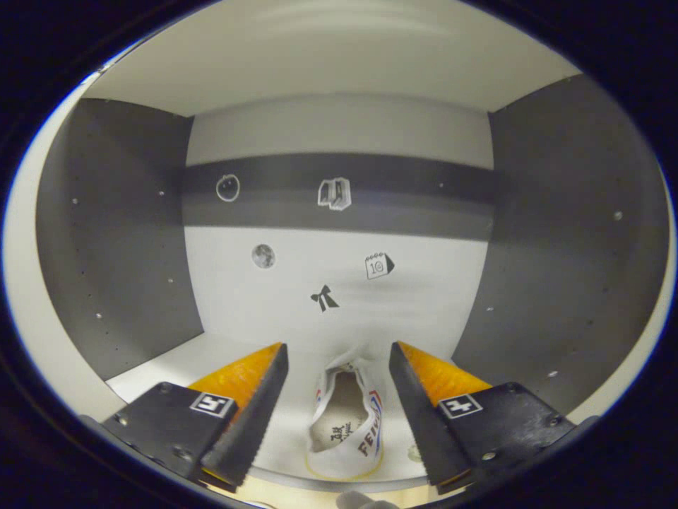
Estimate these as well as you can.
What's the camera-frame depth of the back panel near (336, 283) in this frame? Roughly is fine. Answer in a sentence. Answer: The z-distance from the camera to the back panel near (336, 283) is 33 cm.
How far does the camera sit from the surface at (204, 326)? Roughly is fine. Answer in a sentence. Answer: The distance from the camera to the surface at (204, 326) is 39 cm.
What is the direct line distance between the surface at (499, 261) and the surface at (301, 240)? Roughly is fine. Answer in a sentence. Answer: The segment joining the surface at (499, 261) and the surface at (301, 240) has a length of 28 cm.
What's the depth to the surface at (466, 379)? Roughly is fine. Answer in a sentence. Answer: Along the camera's viewing axis, the surface at (466, 379) is 9 cm out.
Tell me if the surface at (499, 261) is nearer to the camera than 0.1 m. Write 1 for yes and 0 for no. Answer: 0
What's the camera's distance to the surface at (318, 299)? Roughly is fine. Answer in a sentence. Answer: The surface at (318, 299) lies at roughly 34 cm from the camera.
